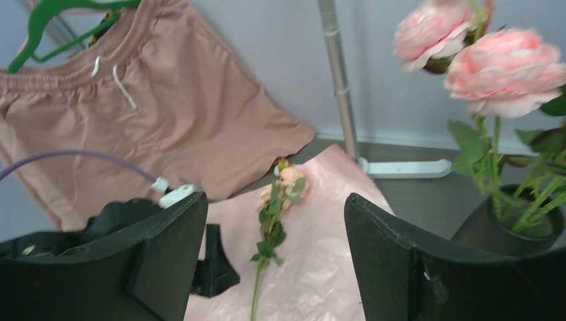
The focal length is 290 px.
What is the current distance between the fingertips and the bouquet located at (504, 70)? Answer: roughly 20.2 centimetres
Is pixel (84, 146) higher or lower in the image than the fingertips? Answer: higher
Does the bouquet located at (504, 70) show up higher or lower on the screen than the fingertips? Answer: higher
